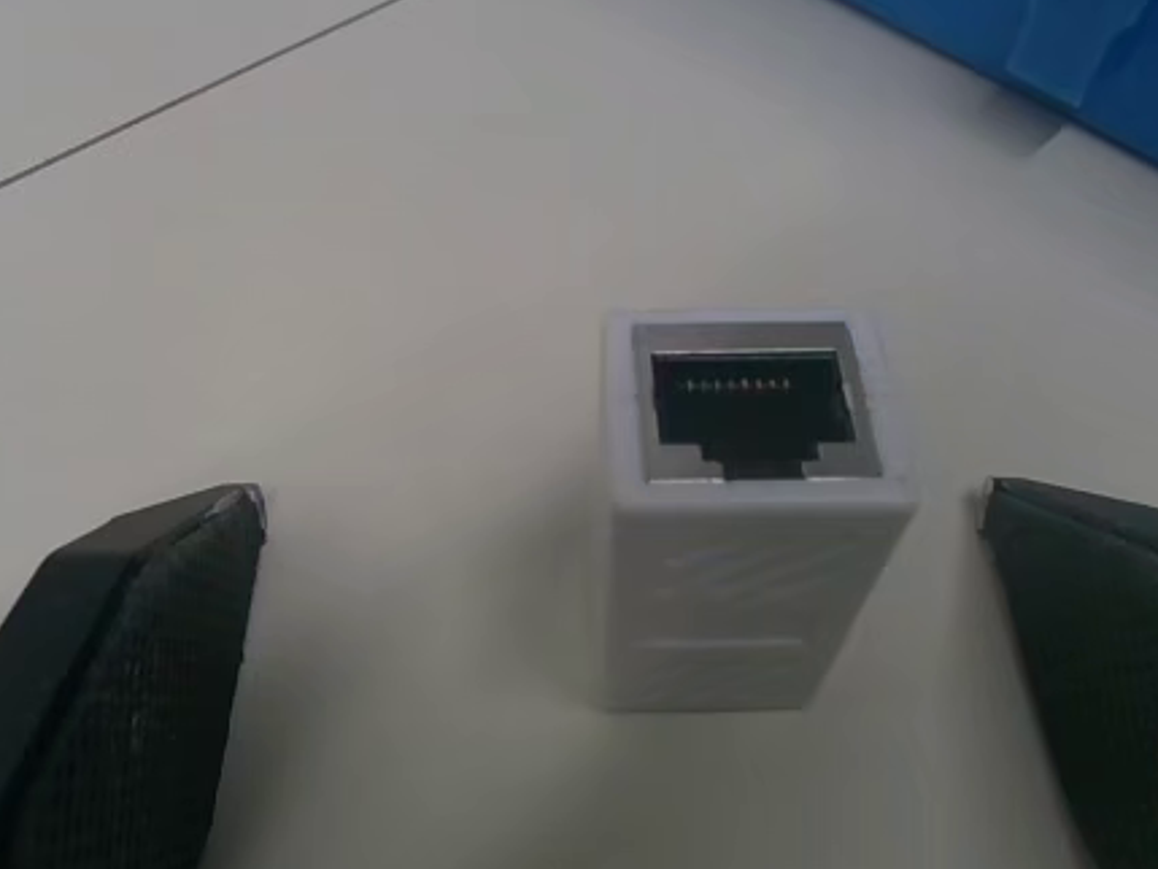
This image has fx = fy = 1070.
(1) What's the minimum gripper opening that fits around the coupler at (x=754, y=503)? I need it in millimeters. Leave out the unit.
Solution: 20
